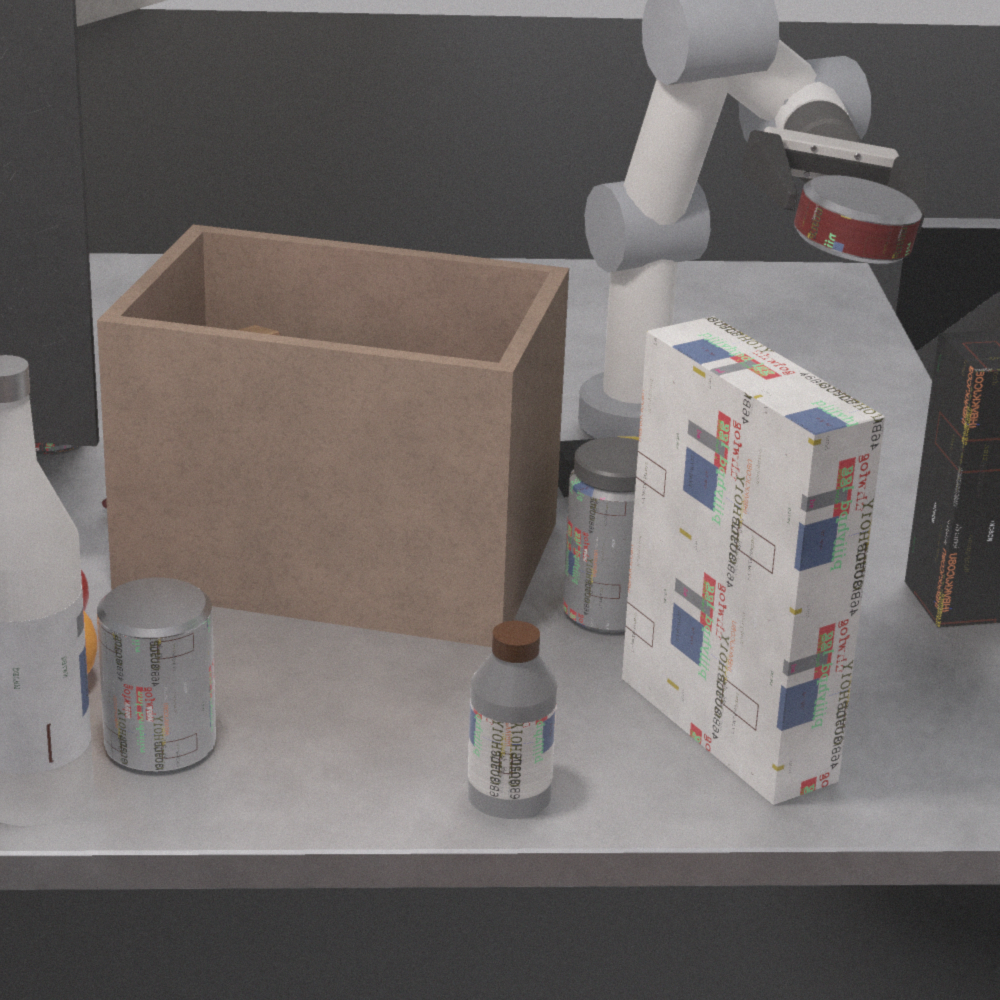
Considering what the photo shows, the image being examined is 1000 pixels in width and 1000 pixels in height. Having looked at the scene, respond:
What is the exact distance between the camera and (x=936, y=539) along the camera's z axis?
1.647m

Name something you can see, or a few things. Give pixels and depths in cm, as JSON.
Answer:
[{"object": "jar", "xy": [600, 533], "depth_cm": 159.1}, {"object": "bottle", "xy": [512, 726], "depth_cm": 139.1}]

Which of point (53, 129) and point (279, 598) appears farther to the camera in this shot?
point (279, 598)

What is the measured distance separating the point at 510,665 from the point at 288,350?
299 mm

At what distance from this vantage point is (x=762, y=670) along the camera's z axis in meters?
1.423

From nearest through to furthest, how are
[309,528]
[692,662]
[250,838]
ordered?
[250,838] < [692,662] < [309,528]

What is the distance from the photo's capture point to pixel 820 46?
232.65 inches

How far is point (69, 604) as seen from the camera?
134.8cm

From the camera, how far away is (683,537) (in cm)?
146.8

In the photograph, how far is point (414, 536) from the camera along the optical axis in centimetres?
158.2

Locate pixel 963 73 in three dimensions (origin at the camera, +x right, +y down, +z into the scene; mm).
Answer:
(1199, -1103, 5733)

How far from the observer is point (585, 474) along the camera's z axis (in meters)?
1.582

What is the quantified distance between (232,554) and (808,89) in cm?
58.2

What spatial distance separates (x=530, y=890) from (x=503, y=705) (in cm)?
130.6

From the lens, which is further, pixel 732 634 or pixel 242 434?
pixel 242 434

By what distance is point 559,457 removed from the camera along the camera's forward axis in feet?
5.993

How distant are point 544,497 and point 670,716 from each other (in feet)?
0.812

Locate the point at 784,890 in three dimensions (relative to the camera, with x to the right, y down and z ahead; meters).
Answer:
(0.342, 0.469, 2.663)
